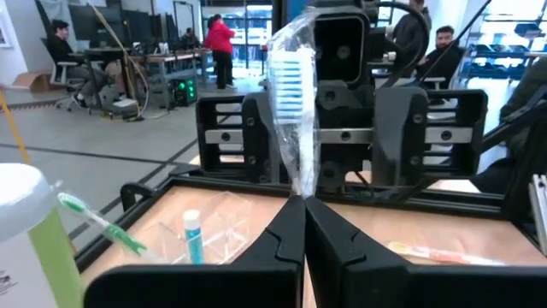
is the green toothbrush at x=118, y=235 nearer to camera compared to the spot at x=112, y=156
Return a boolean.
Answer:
true
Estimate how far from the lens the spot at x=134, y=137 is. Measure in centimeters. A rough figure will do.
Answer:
332 cm
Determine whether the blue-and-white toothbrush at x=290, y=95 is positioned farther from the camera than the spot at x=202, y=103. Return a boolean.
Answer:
false
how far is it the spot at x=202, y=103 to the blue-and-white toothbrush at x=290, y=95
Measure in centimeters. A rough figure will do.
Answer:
10 cm
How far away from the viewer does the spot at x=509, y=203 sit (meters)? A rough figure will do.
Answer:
0.53 m
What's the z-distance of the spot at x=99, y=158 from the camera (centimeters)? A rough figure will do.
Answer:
275 cm
